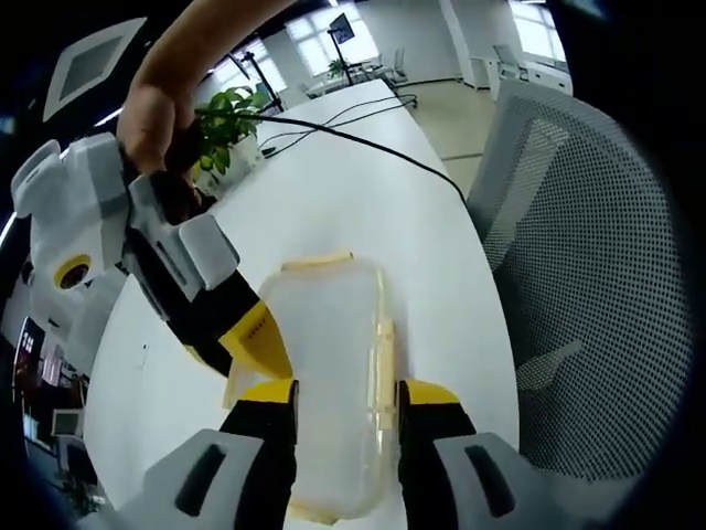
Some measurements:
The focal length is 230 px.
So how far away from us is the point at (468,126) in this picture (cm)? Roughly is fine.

202 cm.

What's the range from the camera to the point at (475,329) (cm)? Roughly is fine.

18 cm.

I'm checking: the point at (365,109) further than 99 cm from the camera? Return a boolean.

False

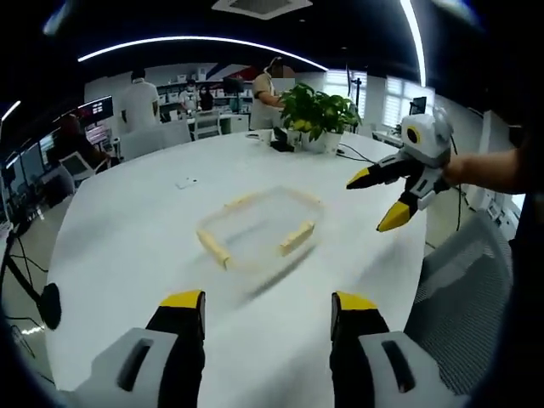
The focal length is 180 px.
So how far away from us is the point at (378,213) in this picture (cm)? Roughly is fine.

39 cm.

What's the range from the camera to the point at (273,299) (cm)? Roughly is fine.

21 cm.

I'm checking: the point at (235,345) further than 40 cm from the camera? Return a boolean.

False

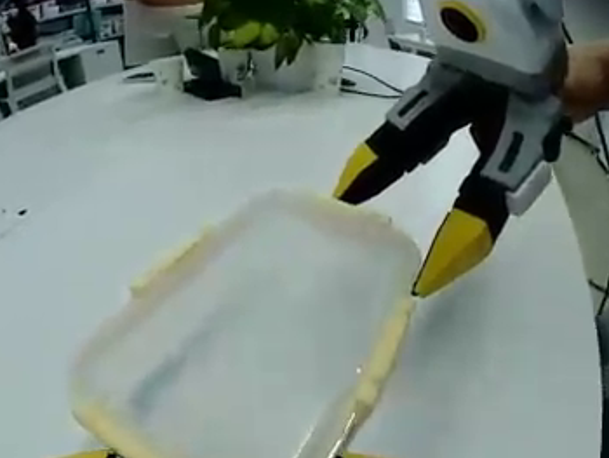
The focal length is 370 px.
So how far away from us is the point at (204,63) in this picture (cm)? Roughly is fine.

77 cm.

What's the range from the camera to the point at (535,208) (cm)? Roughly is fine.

43 cm.

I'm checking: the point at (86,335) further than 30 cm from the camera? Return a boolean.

False

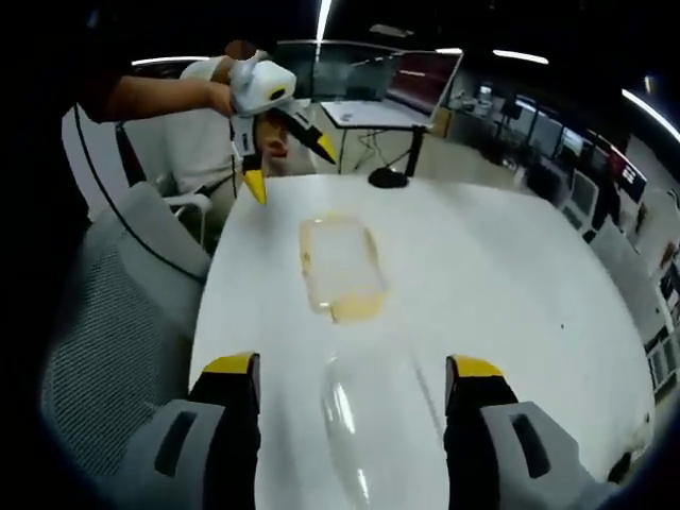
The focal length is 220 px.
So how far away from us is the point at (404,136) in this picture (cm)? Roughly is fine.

298 cm.

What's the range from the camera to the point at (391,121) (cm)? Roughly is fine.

49 cm.

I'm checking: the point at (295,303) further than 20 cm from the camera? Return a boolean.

True

